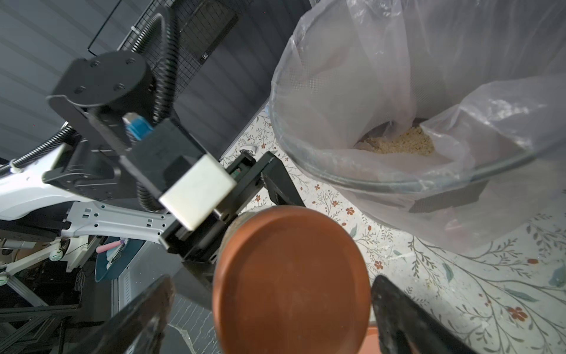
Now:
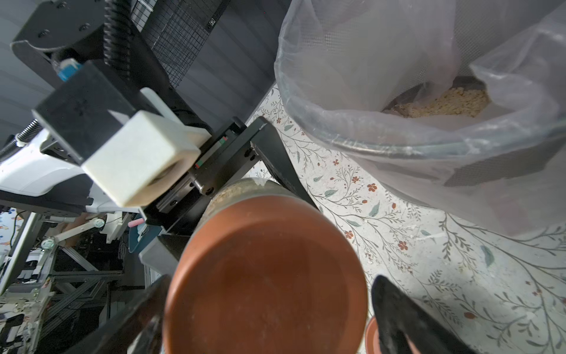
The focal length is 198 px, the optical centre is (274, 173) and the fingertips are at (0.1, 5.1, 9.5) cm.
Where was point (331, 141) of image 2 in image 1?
[320, 175]
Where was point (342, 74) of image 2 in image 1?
[324, 114]
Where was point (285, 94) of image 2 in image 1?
[278, 132]
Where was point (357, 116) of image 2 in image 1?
[340, 156]
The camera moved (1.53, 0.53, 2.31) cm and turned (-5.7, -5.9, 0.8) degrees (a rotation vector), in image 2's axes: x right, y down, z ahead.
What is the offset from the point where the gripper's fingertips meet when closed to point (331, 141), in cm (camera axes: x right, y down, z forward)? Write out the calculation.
Match in image 1: (320, 175)
Lens distortion: small, but non-square pixels can throw off triangulation
Estimated depth ≈ 14.1 cm
Right of the camera = (x − centre x) × depth / focal length = (331 − 274) × 14.1 / 198 = 4.1 cm
Down from the camera = (y − centre y) × depth / focal length = (141 − 173) × 14.1 / 198 = -2.3 cm
Offset = (right, down, depth) − fingertips = (4.1, -2.3, 14.1) − (0.1, 5.1, 9.5) = (4.0, -7.4, 4.6) cm
Between the fingers? no
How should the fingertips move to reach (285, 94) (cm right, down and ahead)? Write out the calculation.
Match in image 1: (278, 132)
Lens distortion: small, but non-square pixels can throw off triangulation
Estimated depth ≈ 18.8 cm
Right of the camera ≈ 1.1 cm
Down from the camera ≈ -7.0 cm
Offset = (right, down, depth) − fingertips = (1.1, -7.0, 18.8) − (0.1, 5.1, 9.5) = (1.0, -12.1, 9.3) cm
Between the fingers? no
